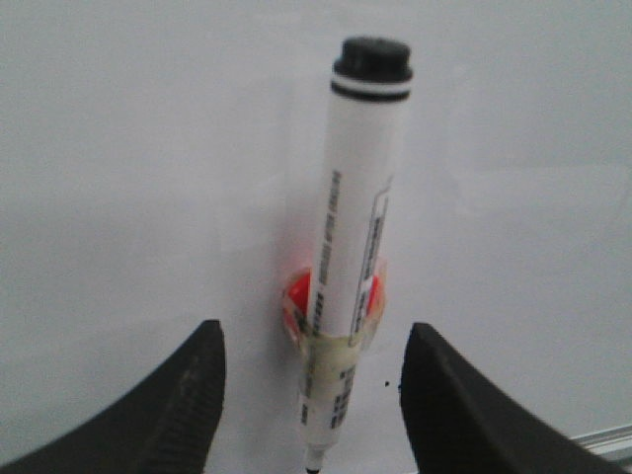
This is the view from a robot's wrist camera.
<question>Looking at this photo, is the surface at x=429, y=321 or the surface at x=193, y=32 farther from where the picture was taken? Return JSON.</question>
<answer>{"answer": "surface at x=429, y=321"}</answer>
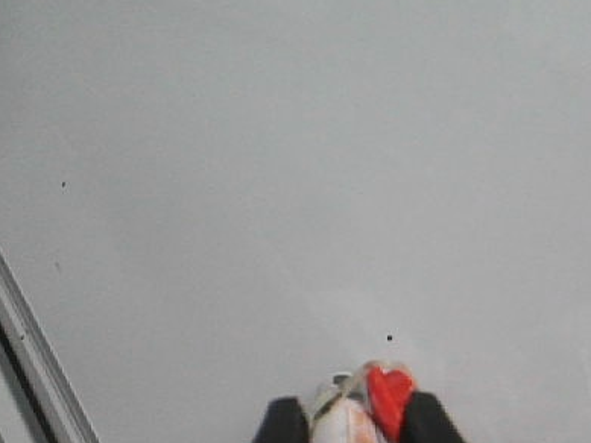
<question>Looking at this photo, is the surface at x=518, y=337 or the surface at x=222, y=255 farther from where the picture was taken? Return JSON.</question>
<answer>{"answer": "surface at x=222, y=255"}</answer>
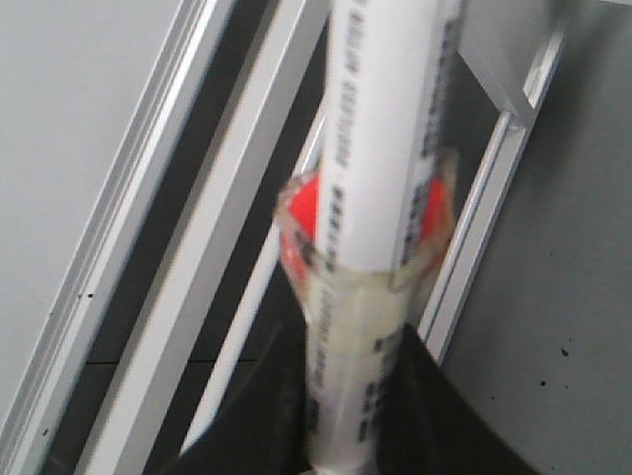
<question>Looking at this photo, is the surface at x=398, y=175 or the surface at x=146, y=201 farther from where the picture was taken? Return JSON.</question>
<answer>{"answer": "surface at x=146, y=201"}</answer>
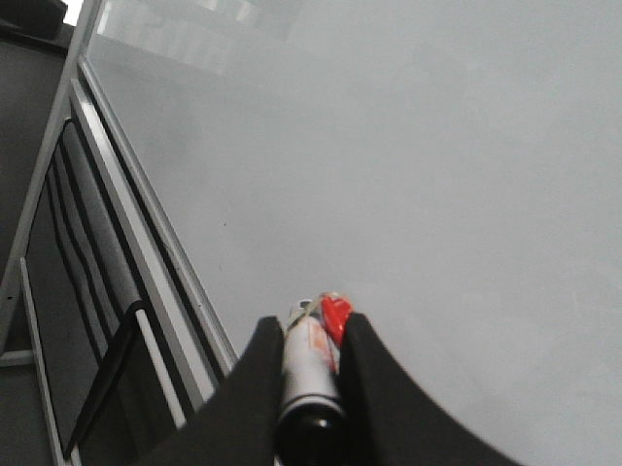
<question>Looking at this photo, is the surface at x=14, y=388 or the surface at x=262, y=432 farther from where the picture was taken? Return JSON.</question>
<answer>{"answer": "surface at x=14, y=388"}</answer>
